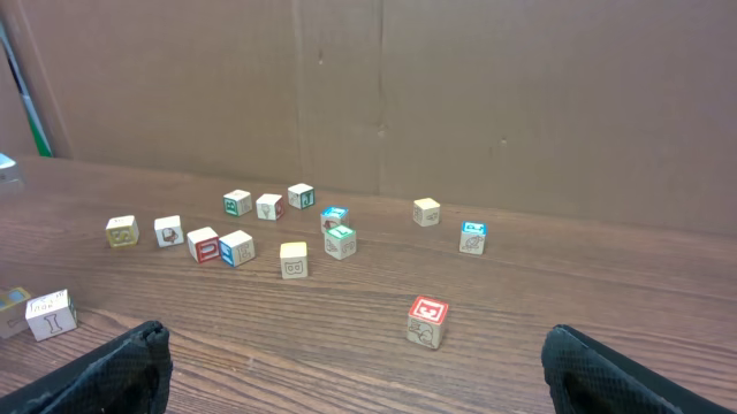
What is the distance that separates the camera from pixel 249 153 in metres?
0.714

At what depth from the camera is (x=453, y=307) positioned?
0.387m

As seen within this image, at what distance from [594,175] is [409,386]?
0.435m

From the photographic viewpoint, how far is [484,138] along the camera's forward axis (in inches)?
22.41

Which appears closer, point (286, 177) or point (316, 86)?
point (316, 86)

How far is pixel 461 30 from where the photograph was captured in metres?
0.519

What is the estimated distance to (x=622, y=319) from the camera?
1.213 feet

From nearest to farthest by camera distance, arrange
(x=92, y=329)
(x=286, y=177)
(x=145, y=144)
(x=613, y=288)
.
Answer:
(x=92, y=329) → (x=613, y=288) → (x=286, y=177) → (x=145, y=144)

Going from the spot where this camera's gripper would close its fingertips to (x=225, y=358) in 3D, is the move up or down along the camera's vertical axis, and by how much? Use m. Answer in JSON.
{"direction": "down", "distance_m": 0.099}

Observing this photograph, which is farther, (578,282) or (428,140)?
(428,140)

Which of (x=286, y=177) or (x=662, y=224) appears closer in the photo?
(x=662, y=224)

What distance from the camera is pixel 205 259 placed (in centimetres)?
46.3

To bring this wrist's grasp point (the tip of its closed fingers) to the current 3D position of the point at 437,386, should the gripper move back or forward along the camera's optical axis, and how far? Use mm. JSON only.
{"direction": "forward", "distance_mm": 204}

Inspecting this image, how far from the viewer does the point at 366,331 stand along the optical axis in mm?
355

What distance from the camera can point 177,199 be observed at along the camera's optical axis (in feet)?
2.095

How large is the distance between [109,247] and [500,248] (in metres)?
0.517

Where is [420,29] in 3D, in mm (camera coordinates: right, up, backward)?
(80, 253, -534)

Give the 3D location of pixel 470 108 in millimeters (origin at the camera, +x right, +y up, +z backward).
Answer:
(158, 145, -558)

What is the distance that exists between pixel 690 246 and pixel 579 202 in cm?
14.3

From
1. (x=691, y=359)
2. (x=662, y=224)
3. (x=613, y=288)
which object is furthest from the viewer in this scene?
(x=662, y=224)

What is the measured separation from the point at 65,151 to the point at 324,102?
2.446ft

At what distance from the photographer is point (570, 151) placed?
1.781ft

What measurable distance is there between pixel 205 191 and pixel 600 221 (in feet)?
2.157

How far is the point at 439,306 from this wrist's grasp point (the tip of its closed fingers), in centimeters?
26.3

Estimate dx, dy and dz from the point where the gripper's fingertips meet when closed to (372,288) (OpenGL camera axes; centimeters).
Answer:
(0.8, -5.8, -32.3)

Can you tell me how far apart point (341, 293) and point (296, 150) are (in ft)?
1.140

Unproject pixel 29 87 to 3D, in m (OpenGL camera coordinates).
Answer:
(-0.793, 0.278, -0.875)
